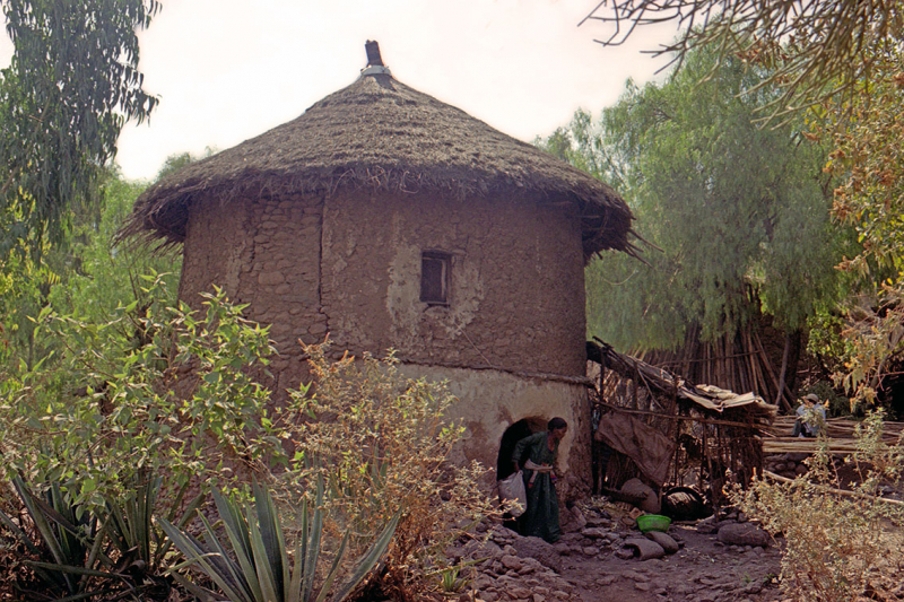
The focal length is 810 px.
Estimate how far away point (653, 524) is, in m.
8.94
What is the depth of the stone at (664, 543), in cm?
843.0
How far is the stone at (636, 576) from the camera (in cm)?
728.1
